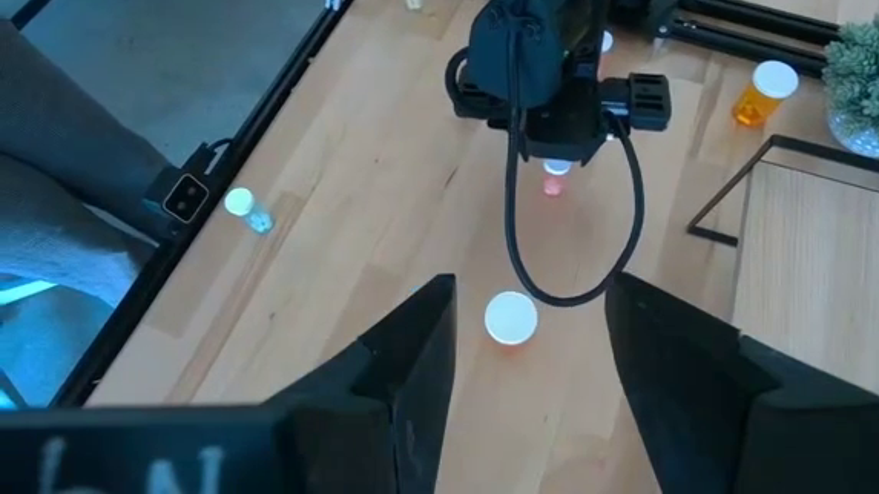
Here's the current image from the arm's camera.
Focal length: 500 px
Could a parallel gripper set to 2 centimeters close around the white cap @ 775,77? (yes/no) -> No.
